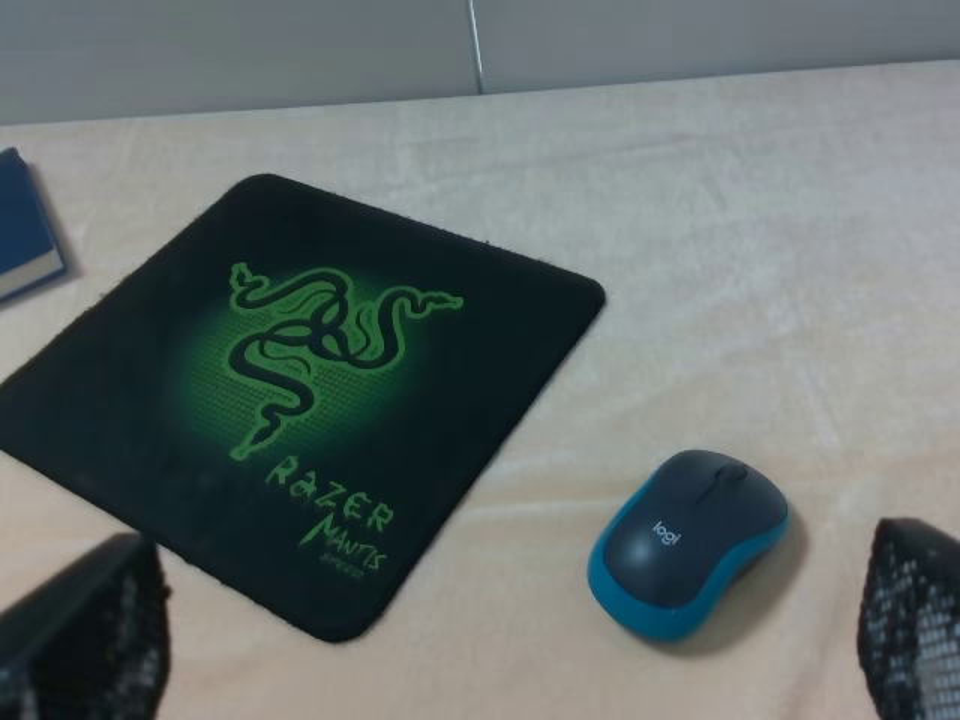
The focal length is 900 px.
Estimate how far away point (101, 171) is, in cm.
67.6
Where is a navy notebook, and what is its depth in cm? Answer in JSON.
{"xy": [32, 261], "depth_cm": 59.5}
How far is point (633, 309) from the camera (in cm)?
51.2
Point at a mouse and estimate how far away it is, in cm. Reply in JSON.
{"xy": [708, 513], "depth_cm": 37.4}
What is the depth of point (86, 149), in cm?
70.0
